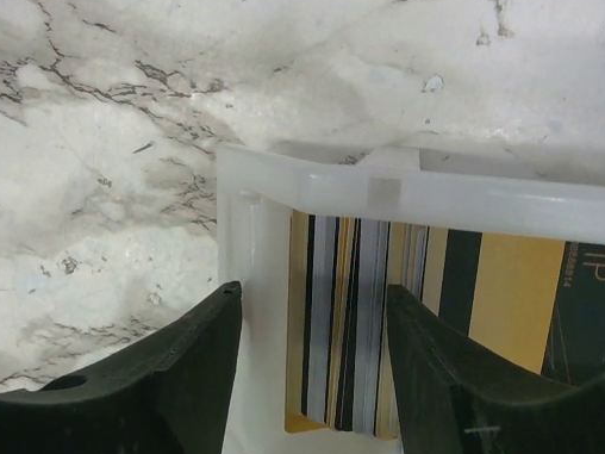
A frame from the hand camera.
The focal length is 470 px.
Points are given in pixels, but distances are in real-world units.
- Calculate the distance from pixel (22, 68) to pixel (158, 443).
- roughly 175 millimetres
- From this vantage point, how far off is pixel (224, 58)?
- roughly 175 millimetres
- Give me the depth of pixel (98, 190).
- roughly 199 millimetres
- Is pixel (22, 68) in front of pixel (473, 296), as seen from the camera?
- no
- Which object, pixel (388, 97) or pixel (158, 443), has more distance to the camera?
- pixel (388, 97)
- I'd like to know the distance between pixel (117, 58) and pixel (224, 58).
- roughly 43 millimetres
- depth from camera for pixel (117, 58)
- roughly 184 millimetres
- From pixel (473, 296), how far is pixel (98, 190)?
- roughly 155 millimetres
